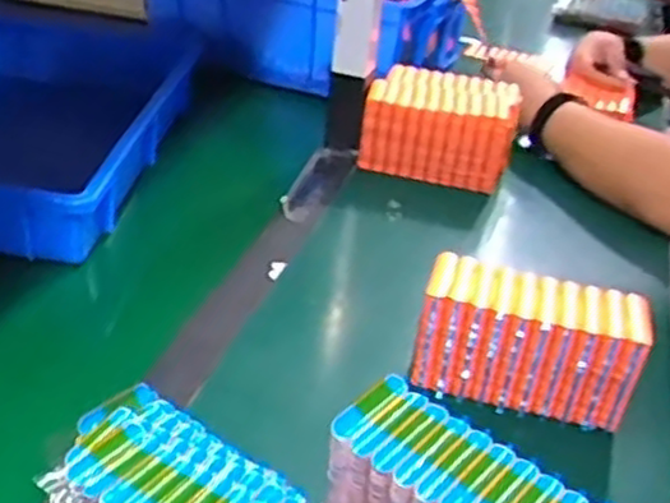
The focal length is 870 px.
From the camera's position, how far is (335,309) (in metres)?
0.792

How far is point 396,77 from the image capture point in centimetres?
103.5

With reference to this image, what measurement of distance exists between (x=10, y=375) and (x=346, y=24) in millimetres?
520

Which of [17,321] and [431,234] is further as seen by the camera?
[431,234]

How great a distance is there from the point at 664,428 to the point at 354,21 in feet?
1.796

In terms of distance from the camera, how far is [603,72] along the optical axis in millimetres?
1238

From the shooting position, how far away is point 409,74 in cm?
105.6

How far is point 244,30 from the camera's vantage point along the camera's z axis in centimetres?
119.3

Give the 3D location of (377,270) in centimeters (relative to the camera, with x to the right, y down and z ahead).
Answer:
(4.1, 1.8, 84.8)

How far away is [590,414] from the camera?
25.92 inches

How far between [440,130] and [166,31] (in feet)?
1.362

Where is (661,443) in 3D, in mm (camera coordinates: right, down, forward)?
(248, 146, 676)

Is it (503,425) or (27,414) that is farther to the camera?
(27,414)

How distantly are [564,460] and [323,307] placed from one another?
9.60 inches

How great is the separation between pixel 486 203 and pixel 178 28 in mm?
482

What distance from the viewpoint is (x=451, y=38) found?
1543 millimetres

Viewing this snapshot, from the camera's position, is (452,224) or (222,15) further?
(222,15)

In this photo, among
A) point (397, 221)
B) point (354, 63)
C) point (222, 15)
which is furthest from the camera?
point (222, 15)

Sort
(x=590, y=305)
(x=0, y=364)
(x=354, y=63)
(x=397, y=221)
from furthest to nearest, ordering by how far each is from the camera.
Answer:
(x=354, y=63)
(x=397, y=221)
(x=0, y=364)
(x=590, y=305)

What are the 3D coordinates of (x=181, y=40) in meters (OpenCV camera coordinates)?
(-0.205, -0.283, 1.156)

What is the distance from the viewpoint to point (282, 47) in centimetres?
120.1

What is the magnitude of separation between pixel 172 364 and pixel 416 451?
0.874 feet

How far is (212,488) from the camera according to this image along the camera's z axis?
1.799 feet
